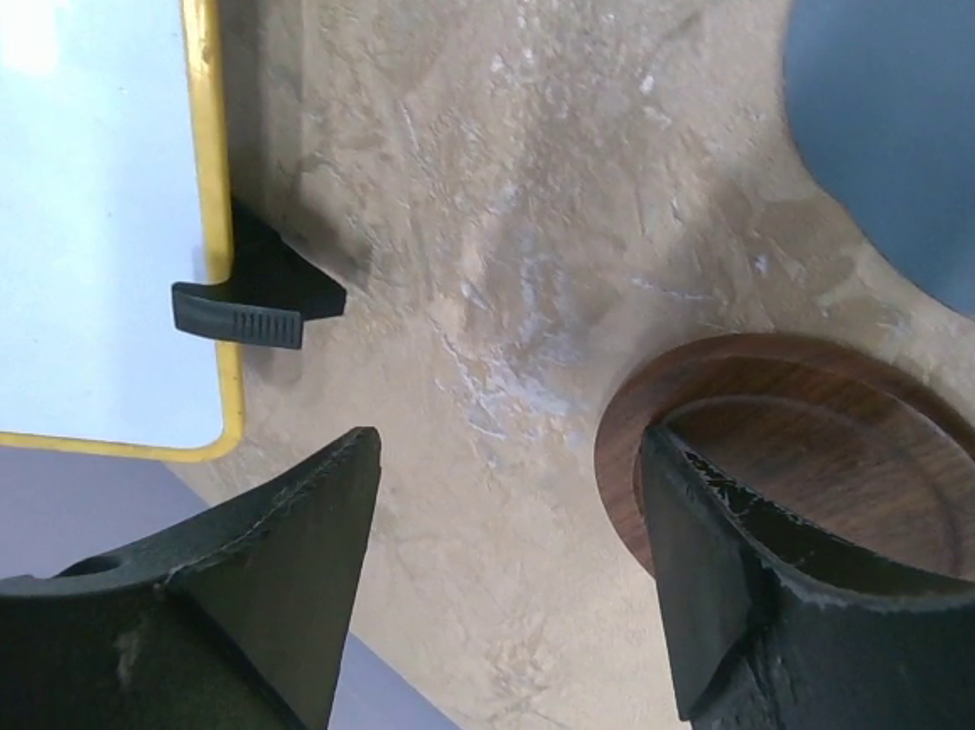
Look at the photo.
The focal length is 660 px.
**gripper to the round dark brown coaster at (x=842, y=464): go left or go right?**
Going by the photo, right.

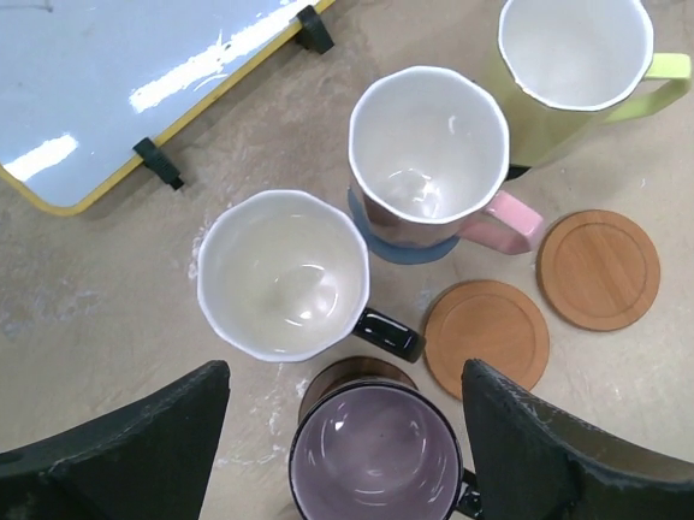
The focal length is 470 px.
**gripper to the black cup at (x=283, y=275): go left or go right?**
Going by the photo, left.

